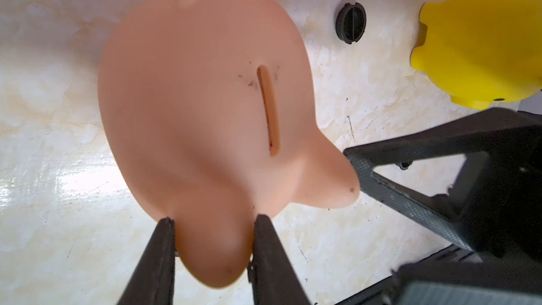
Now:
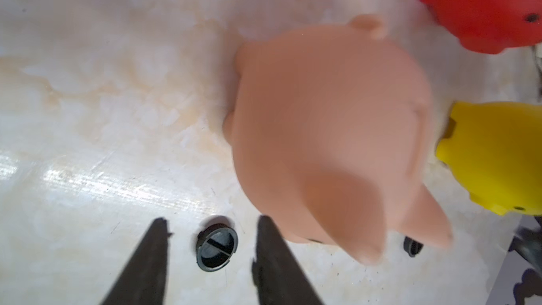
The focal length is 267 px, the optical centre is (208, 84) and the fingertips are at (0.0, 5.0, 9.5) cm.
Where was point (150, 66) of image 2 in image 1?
[41, 91]
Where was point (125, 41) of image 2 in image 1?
[0, 77]
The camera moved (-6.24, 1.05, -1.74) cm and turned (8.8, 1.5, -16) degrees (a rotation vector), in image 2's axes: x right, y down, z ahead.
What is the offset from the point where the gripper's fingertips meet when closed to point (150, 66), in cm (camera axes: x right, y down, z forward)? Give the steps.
In image 1: (41, 91)
Lens distortion: small
Corrected for the turn = (41, 91) rotated by (-8.8, -1.5, 16) degrees = (30, 84)
Parallax in x = 30 - 150 = -120 px
Pixels from centre = 30 - 208 = -178 px
Depth = (focal length * move right - pixels from centre * move ahead) / parallax = (267 * (-6.24) - (-178) * (-1.74)) / (-120) = (-1666.08 - 309.72) / (-120) = -1975.8 / (-120) = 16.5 cm
Right of the camera = (x - centre x) * depth / focal length = (150 - 208) * 16.5 / 267 = -3.6 cm
Down from the camera = (y - centre y) * depth / focal length = (66 - 84) * 16.5 / 267 = -1.1 cm
From the fingertips = (right, down, depth) - fingertips = (-3.6, -1.1, 16.5) - (0.0, 5.0, 9.5) = (-3.6, -6.1, 7.0) cm
Between the fingers? no
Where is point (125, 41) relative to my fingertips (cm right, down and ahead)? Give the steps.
In image 1: (0, 77)
Lens distortion: small
Corrected for the turn = (0, 77) rotated by (-8.8, -1.5, 16) degrees = (-5, 59)
Parallax in x = -5 - 125 = -130 px
Pixels from centre = -5 - 208 = -213 px
Depth = (focal length * move right - pixels from centre * move ahead) / parallax = (267 * (-6.24) - (-213) * (-1.74)) / (-130) = (-1666.08 - 370.62) / (-130) = -2036.7 / (-130) = 15.7 cm
Right of the camera: about -4.9 cm
Down from the camera: about -2.3 cm
From the fingertips = (right, down, depth) - fingertips = (-4.9, -2.3, 15.7) - (0.0, 5.0, 9.5) = (-4.9, -7.3, 6.2) cm
Between the fingers? no
